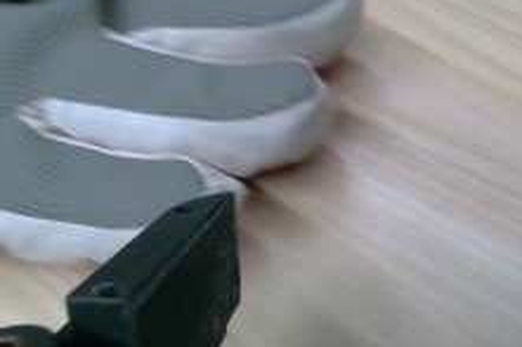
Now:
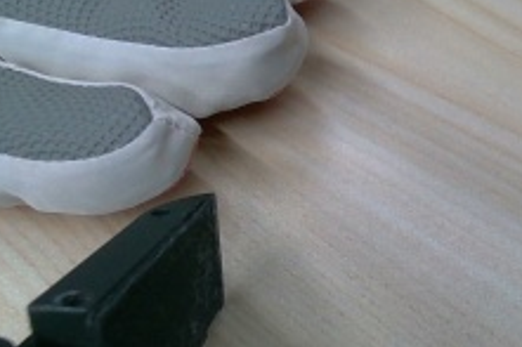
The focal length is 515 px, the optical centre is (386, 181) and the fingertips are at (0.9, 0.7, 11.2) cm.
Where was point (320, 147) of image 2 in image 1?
[347, 196]
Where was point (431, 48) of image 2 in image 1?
[440, 98]
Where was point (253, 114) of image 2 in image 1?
[289, 170]
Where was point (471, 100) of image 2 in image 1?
[478, 145]
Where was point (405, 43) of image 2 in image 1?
[416, 94]
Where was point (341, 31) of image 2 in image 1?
[359, 86]
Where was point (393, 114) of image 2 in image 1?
[410, 161]
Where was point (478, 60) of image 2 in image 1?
[483, 107]
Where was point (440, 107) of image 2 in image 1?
[452, 153]
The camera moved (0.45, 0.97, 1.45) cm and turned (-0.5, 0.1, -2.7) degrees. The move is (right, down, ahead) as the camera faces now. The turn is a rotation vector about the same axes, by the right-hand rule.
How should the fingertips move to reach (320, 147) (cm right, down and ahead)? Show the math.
Match in image 1: (347, 196)
Lens distortion: small
Corrected for the turn = (347, 196) rotated by (0.5, -0.1, 2.7) degrees = (346, 190)
Parallax in y = 190 − 147 = 43 px
Pixels from centre = 190 − 181 = 9 px
Depth = (focal length × move down − pixels from centre × move ahead) ÷ parallax = (515 × 0.97 − 9 × 1.45) ÷ 43 = (499.55 − 13.05) ÷ 43 = 486.5 ÷ 43 = 11.3 cm
Right of the camera = (x − centre x) × depth ÷ focal length = (320 − 386) × 11.3 ÷ 515 = -1.4 cm
Down from the camera = (y − centre y) × depth ÷ focal length = (147 − 181) × 11.3 ÷ 515 = -0.7 cm
From the fingertips = (right, down, depth) − fingertips = (-1.4, -0.7, 11.3) − (0.9, 0.7, 11.2) = (-2.3, -1.4, 0.1) cm
Is that point where the fingertips would close? maybe
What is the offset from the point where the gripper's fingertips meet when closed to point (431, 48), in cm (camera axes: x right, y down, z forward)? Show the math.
Match in image 1: (440, 98)
Lens distortion: small
Corrected for the turn = (440, 98) rotated by (0.5, -0.1, 2.7) degrees = (443, 96)
Parallax in y = 96 − 48 = 48 px
Pixels from centre = 96 − 181 = -85 px
Depth = (focal length × move down − pixels from centre × move ahead) ÷ parallax = (515 × 0.97 − (-85) × 1.45) ÷ 48 = (499.55 − (-123.25)) ÷ 48 = 622.8 ÷ 48 = 13.0 cm
Right of the camera = (x − centre x) × depth ÷ focal length = (431 − 386) × 13.0 ÷ 515 = 1.1 cm
Down from the camera = (y − centre y) × depth ÷ focal length = (48 − 181) × 13.0 ÷ 515 = -3.4 cm
From the fingertips = (right, down, depth) − fingertips = (1.1, -3.4, 13.0) − (0.9, 0.7, 11.2) = (0.2, -4.1, 1.8) cm
Is that point where the fingertips would close? no
